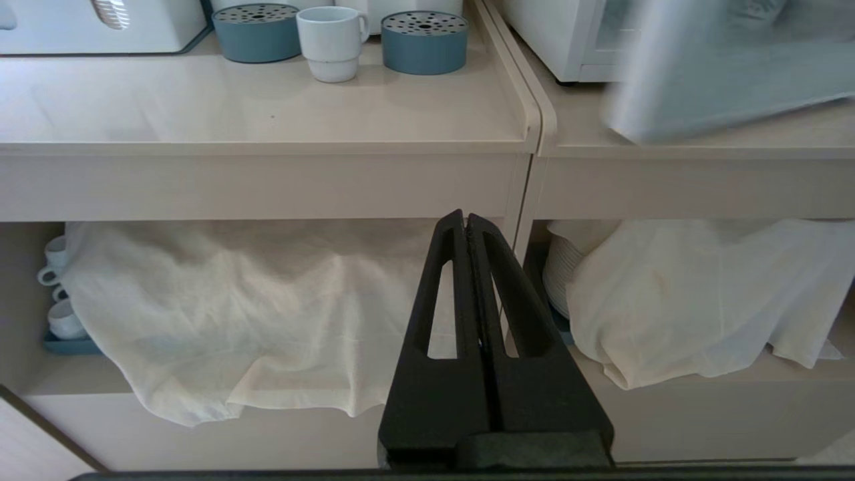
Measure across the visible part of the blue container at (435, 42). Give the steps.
Real size ≈ 10.9 cm
Edges: (382, 42), (466, 42)
Apparent size = 466 - 382 = 84 px
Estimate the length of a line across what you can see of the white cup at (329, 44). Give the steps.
Real size ≈ 7.9 cm
Edges: (301, 48), (366, 39)
Apparent size = √((366 - 301)² + (48 - 39)²) = 66 px
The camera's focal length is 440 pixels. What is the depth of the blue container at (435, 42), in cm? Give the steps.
Distance from the camera = focal length · real size / apparent size = 440 · 10.9 / 84 = 57.1 cm
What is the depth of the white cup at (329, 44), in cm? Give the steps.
Distance from the camera = focal length · real size / apparent size = 440 · 7.9 / 66 = 52.7 cm
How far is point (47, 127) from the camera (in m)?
0.446
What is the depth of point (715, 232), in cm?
67.9
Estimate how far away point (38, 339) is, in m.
0.780
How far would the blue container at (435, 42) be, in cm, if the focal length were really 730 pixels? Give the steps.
Distance from the camera = focal length · real size / apparent size = 730 · 10.9 / 84 = 94.7 cm
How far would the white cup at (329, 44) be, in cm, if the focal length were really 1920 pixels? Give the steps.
Distance from the camera = focal length · real size / apparent size = 1920 · 7.9 / 66 = 229.8 cm
